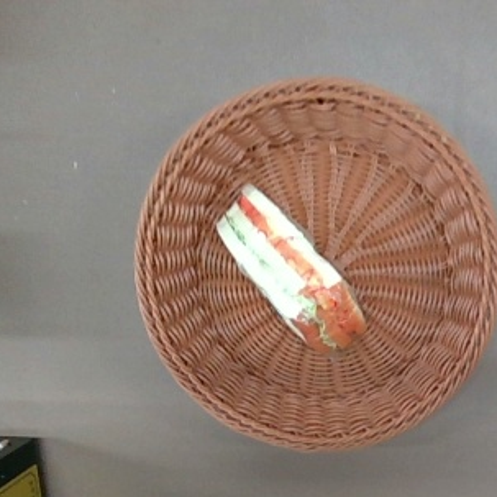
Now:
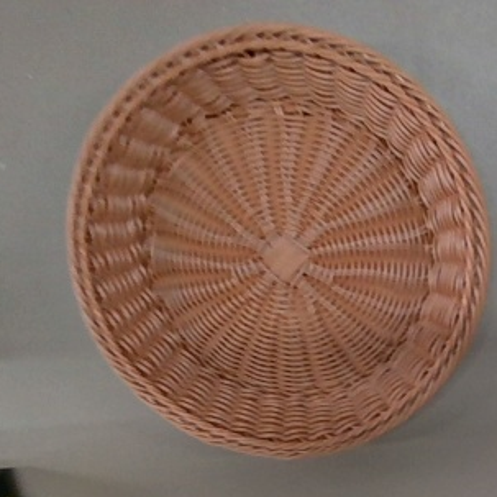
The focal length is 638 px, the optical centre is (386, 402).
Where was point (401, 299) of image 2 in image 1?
[418, 322]
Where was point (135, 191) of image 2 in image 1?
[197, 202]
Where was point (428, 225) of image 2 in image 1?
[449, 261]
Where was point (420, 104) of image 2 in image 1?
[458, 161]
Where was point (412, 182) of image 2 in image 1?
[440, 224]
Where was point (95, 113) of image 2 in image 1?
[168, 130]
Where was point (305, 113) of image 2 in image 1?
[355, 154]
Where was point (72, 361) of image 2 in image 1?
[113, 346]
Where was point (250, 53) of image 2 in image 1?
[319, 101]
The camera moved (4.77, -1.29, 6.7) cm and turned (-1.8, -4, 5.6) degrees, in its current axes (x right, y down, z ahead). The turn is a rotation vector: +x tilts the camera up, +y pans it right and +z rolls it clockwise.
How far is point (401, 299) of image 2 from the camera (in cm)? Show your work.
Match in image 1: (418, 322)
Lens distortion: small
With the camera's turn undone = (418, 322) rotated by (1.8, 4, -5.6) degrees = (454, 296)
Shift in x = 454 - 401 = 53 px
Pixels from centre = 454 - 386 = 68 px
Depth = (focal length × move right - pixels from centre × move ahead) / shift = (638 × 4.77 - 68 × 6.7) / 53 = (3043.26 - 455.6) / 53 = 2587.66 / 53 = 48.8 cm
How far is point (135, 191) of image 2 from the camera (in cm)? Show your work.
Match in image 1: (197, 202)
Lens distortion: small
With the camera's turn undone = (197, 202) rotated by (1.8, 4, -5.6) degrees = (224, 201)
Shift in x = 224 - 135 = 89 px
Pixels from centre = 224 - 386 = -162 px
Depth = (focal length × move right - pixels from centre × move ahead) / shift = (638 × 4.77 - (-162) × 6.7) / 89 = (3043.26 - (-1085.4)) / 89 = 4128.66 / 89 = 46.4 cm
